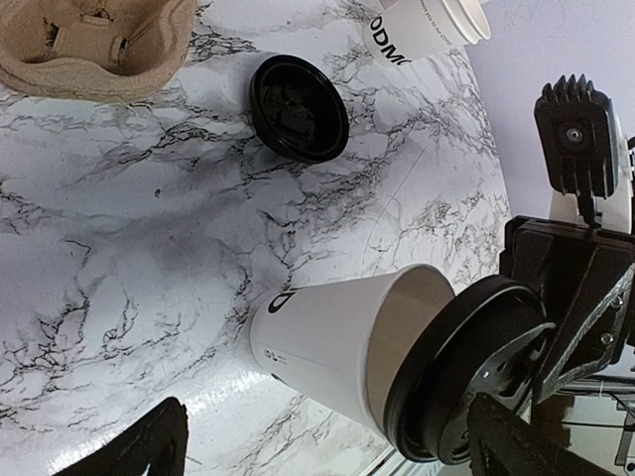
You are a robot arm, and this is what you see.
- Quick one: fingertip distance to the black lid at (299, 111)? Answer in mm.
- around 227 millimeters
